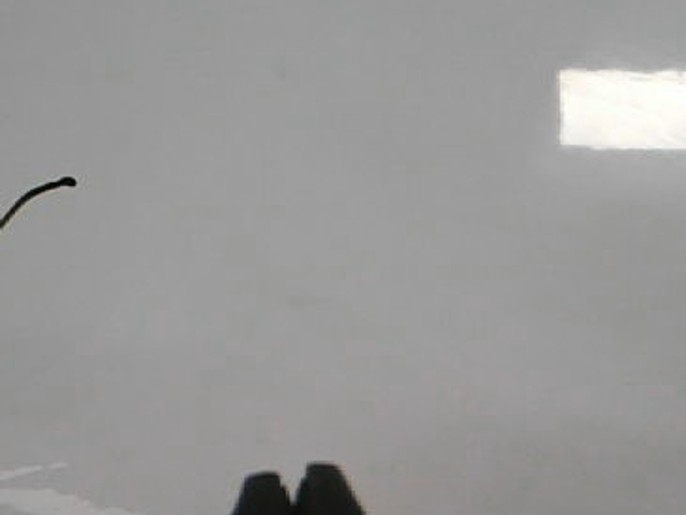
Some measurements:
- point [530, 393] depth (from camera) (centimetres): 24
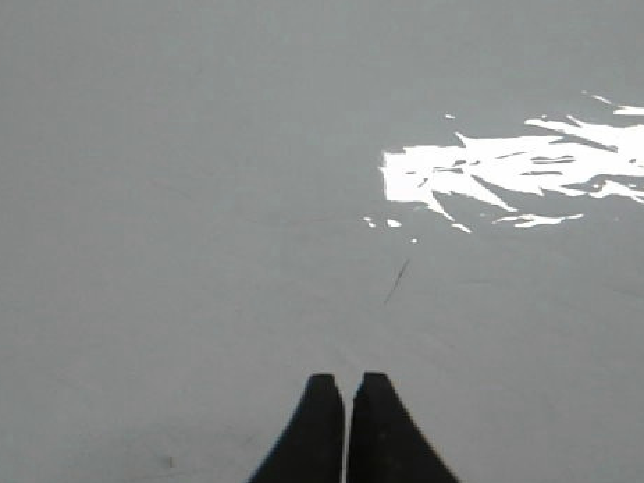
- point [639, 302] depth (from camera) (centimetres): 21
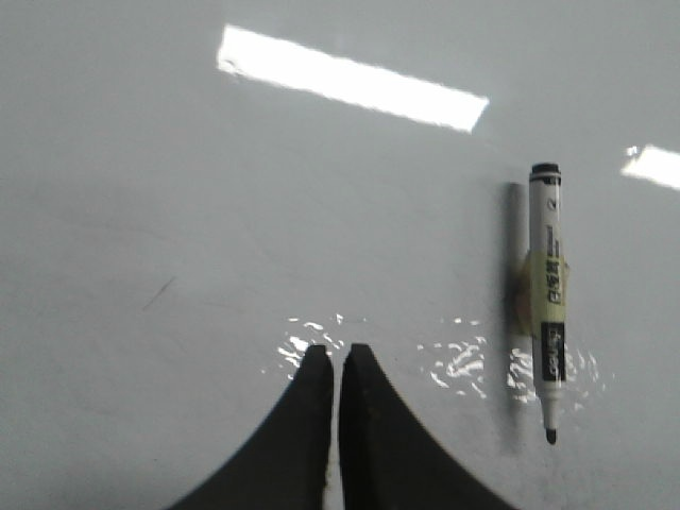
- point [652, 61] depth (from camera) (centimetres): 32
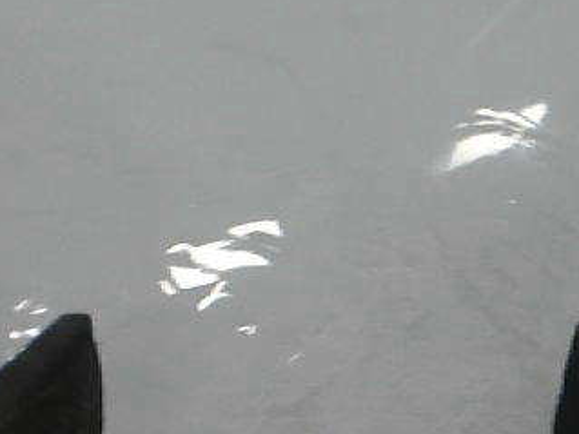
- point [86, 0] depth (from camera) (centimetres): 21
